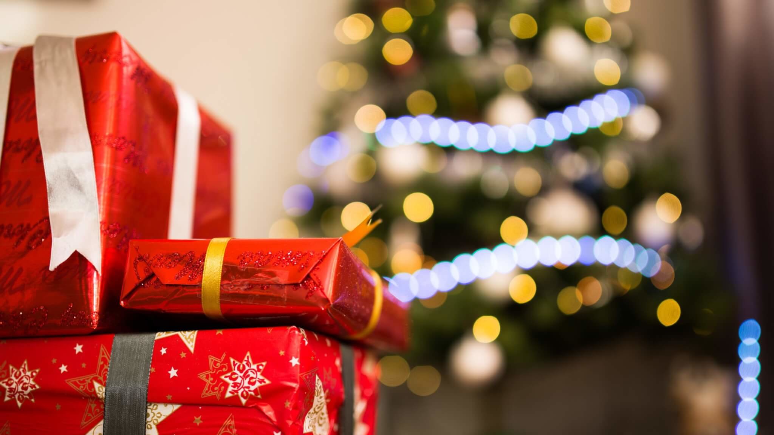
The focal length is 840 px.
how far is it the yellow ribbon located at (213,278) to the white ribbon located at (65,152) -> ~16.7 centimetres
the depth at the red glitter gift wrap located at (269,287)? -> ~60.9 centimetres
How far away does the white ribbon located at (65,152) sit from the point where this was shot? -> ~66.5 centimetres
